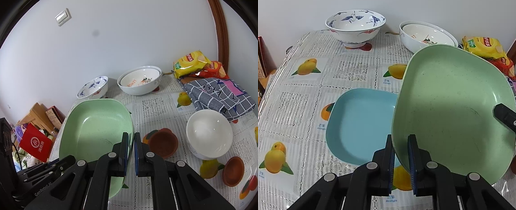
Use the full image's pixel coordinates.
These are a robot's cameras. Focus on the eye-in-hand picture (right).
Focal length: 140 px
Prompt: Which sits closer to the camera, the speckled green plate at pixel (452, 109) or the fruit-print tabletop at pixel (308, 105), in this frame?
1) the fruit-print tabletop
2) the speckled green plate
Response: 2)

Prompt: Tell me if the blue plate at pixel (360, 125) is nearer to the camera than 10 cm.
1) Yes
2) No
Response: 2)

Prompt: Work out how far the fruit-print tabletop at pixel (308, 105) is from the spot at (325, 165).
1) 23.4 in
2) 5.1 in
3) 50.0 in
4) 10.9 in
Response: 2)

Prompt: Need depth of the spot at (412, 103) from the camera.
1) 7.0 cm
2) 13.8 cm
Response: 2)

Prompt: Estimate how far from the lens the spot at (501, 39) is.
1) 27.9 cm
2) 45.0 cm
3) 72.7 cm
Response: 2)

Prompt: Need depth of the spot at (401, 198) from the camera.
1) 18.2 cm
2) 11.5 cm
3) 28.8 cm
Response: 1)

